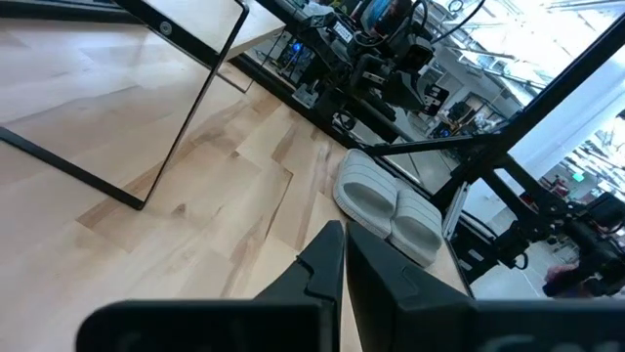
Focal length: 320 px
<question>whether the spot at (156, 217) is farther from the viewer than the spot at (157, 131)</question>
<answer>Nope</answer>
<question>How far off is the spot at (270, 202) from whoever took this picture?</question>
<answer>Approximately 32.3 cm.</answer>
<question>How far off is the spot at (306, 102) from the spot at (270, 202)?</question>
<answer>Around 39.6 cm.</answer>
<question>Is the spot at (37, 303) set back farther from the camera than the spot at (461, 142)?</question>
<answer>Nope</answer>
<question>Is it the case that the spot at (54, 94) lies farther from the camera than the spot at (306, 102)?</question>
<answer>Nope</answer>
<question>How long would a straight line from the spot at (461, 142) to the spot at (54, 94) be?</question>
<answer>My estimate is 74.5 cm.</answer>
